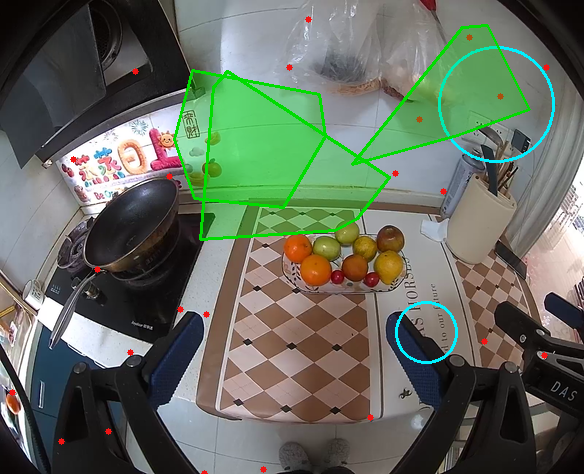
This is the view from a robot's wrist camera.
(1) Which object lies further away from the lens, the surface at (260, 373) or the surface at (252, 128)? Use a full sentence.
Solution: Comparing the surface at (260, 373) with the surface at (252, 128), the object at greater depth is the surface at (252, 128).
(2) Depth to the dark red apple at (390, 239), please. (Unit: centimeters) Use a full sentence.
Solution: Measured from the camera, the dark red apple at (390, 239) is 44.1 centimetres away.
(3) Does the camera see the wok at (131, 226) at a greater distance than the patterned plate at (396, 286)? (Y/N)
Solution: Y.
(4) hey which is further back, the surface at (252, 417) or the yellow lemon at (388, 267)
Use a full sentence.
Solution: Comparing the yellow lemon at (388, 267) and the surface at (252, 417), the more distant object is the yellow lemon at (388, 267).
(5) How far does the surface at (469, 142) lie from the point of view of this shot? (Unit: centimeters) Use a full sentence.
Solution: The surface at (469, 142) appears at a camera distance of 43.1 centimetres.
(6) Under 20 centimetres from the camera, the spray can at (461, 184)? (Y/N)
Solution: N.
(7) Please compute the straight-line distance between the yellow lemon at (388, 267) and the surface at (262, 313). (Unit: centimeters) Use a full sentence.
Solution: The yellow lemon at (388, 267) and the surface at (262, 313) sit about 26.6 centimetres from each other.
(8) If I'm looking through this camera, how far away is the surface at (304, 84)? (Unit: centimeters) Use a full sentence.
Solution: The surface at (304, 84) has a depth from the camera of 40.1 centimetres.
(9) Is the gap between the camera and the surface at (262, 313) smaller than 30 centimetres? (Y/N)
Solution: N.
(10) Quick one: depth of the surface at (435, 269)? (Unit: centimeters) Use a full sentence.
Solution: The z-distance from the camera to the surface at (435, 269) is 46.8 centimetres.
